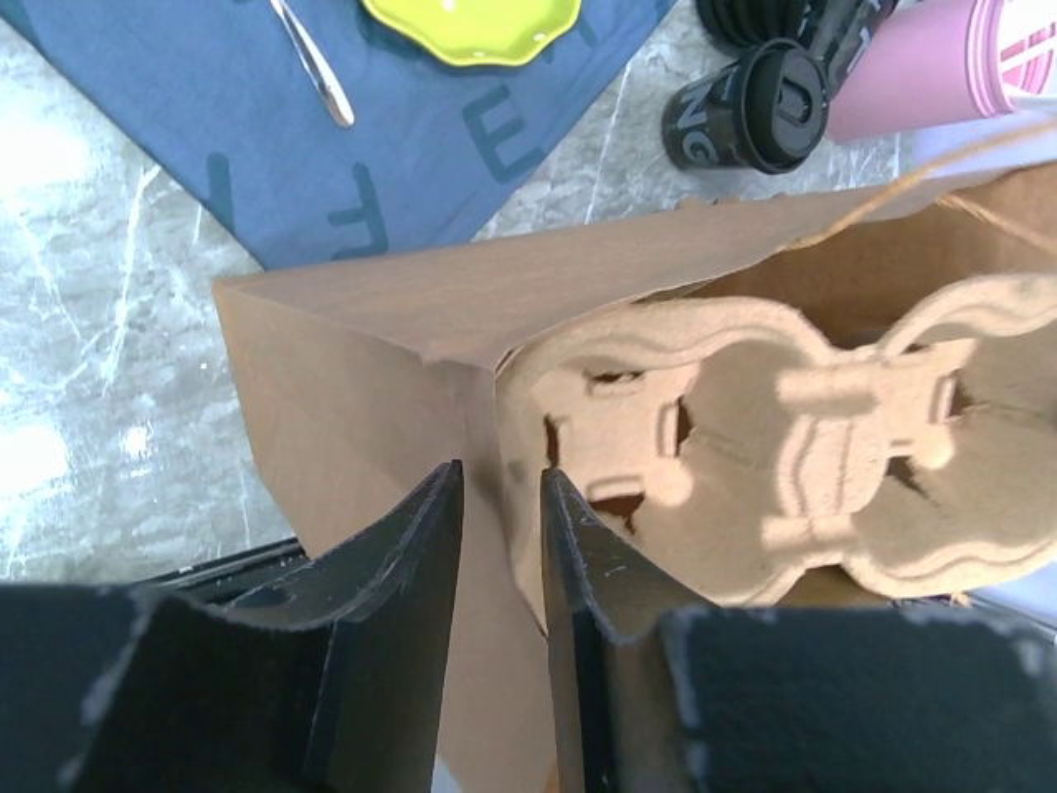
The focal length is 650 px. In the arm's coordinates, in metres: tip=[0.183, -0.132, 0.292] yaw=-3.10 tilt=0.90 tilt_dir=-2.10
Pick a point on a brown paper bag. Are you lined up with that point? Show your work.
Brown paper bag: pixel (365, 362)
Going straight down, the gripper lands at: (500, 477)
Error right in the picture ≈ -0.010 m
Error up in the picture ≈ 0.022 m
Picture right, in the arm's axes = (cos(yaw), sin(yaw)) = (cos(-3.10), sin(-3.10)) = (-0.999, -0.042)
Picture up, in the arm's axes = (-sin(yaw), cos(yaw)) = (0.042, -0.999)
Move = error right * picture right + error up * picture up = -0.010 * (-0.999, -0.042) + 0.022 * (0.042, -0.999) = (0.011, -0.022) m
New position = tip + move = (0.183, -0.132) + (0.011, -0.022) = (0.194, -0.154) m
Length of the move = sqrt(0.011^2 + (-0.022)^2) = 0.025 m
Lined up (within 0.02 m)? 0.025 >= 0.02, so no
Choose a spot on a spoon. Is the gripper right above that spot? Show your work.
Spoon: pixel (324, 81)
Going straight down, the gripper lands at: (500, 477)
Error right in the picture ≈ 0.046 m (measured parallel to the ground, though from here the point appears left of the landing spot)
Error up in the picture ≈ 0.163 m
Picture right, in the arm's axes = (cos(yaw), sin(yaw)) = (cos(-3.10), sin(-3.10)) = (-0.999, -0.042)
Picture up, in the arm's axes = (-sin(yaw), cos(yaw)) = (0.042, -0.999)
Move = error right * picture right + error up * picture up = 0.046 * (-0.999, -0.042) + 0.163 * (0.042, -0.999) = (-0.039, -0.165) m
New position = tip + move = (0.183, -0.132) + (-0.039, -0.165) = (0.144, -0.297) m
Length of the move = sqrt((-0.039)^2 + (-0.165)^2) = 0.170 m
Lined up (within 0.02 m)? 0.170 >= 0.02, so no
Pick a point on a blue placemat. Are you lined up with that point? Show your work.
Blue placemat: pixel (200, 78)
Going straight down, the gripper lands at: (500, 477)
Error right in the picture ≈ -0.020 m
Error up in the picture ≈ 0.154 m
Picture right, in the arm's axes = (cos(yaw), sin(yaw)) = (cos(-3.10), sin(-3.10)) = (-0.999, -0.042)
Picture up, in the arm's axes = (-sin(yaw), cos(yaw)) = (0.042, -0.999)
Move = error right * picture right + error up * picture up = -0.020 * (-0.999, -0.042) + 0.154 * (0.042, -0.999) = (0.026, -0.153) m
New position = tip + move = (0.183, -0.132) + (0.026, -0.153) = (0.209, -0.285) m
Length of the move = sqrt(0.026^2 + (-0.153)^2) = 0.155 m
Lined up (within 0.02 m)? 0.155 >= 0.02, so no
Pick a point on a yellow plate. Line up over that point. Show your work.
Yellow plate: pixel (464, 32)
Going straight down, the gripper lands at: (500, 477)
Error right in the picture ≈ 0.133 m (measured parallel to the ground, though from here the point appears left of the landing spot)
Error up in the picture ≈ 0.207 m
Picture right, in the arm's axes = (cos(yaw), sin(yaw)) = (cos(-3.10), sin(-3.10)) = (-0.999, -0.042)
Picture up, in the arm's axes = (-sin(yaw), cos(yaw)) = (0.042, -0.999)
Move = error right * picture right + error up * picture up = 0.133 * (-0.999, -0.042) + 0.207 * (0.042, -0.999) = (-0.124, -0.212) m
New position = tip + move = (0.183, -0.132) + (-0.124, -0.212) = (0.059, -0.344) m
Length of the move = sqrt((-0.124)^2 + (-0.212)^2) = 0.246 m
Lined up already (within 0.02 m)? 0.246 >= 0.02, so no
